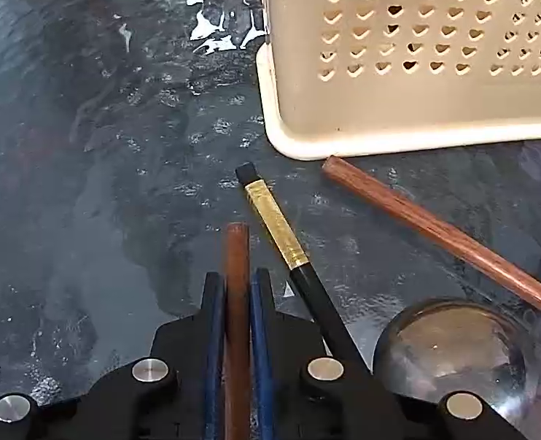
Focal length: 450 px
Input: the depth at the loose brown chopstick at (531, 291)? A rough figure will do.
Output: 13 cm
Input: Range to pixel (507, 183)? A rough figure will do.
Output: 15 cm
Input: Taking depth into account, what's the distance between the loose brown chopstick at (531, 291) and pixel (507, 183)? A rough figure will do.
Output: 5 cm
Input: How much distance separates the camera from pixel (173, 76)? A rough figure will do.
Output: 18 cm
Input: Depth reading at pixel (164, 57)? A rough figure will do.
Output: 19 cm
